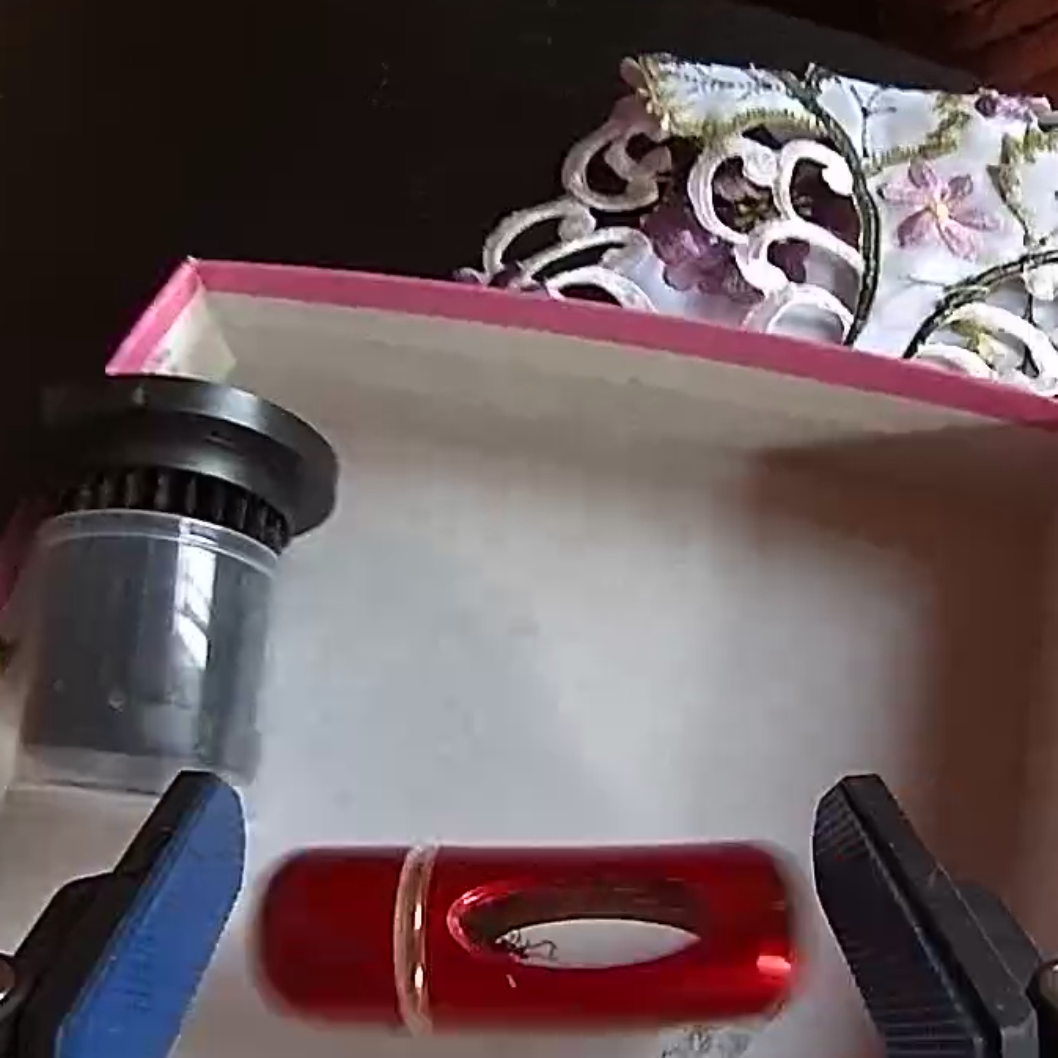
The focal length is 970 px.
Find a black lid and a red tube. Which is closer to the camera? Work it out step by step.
Black lid: pixel (143, 439), depth: about 14.1 cm
Red tube: pixel (371, 936), depth: about 9.1 cm
Compare the depths: 9.1 < 14.1
Answer: red tube
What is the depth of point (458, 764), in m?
0.159
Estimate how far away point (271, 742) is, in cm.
16.5
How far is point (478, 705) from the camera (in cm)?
16.4
